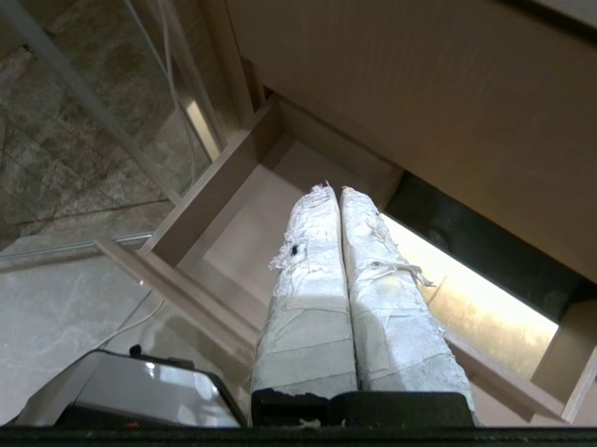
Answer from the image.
The spot at x=61, y=286 sits 105 cm from the camera.
The real-world distance between the spot at x=4, y=228 and the spot at x=239, y=205 is approximately 73 cm.
Between the spot at x=403, y=234 and the spot at x=4, y=228, the object deeper in the scene is the spot at x=4, y=228.
The spot at x=37, y=186 lies at a distance from the spot at x=61, y=286 of about 30 cm.
Looking at the spot at x=37, y=186 and the spot at x=431, y=203, what sits nearer the lens is the spot at x=431, y=203.
From the viewpoint of this photo, the spot at x=239, y=205 is 82 cm away.
In this image, the depth of the spot at x=249, y=97 is roughly 75 cm.
